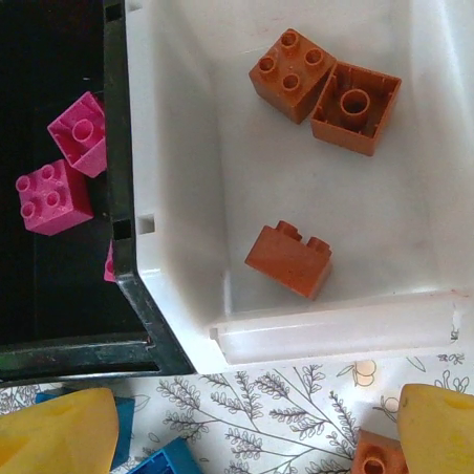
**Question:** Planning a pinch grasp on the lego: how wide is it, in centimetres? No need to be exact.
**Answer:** Best guess: 3 cm.

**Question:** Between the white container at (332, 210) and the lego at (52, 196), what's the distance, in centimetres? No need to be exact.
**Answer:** It comes to 15 cm.

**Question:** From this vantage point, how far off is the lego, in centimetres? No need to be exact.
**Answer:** That's 22 cm.

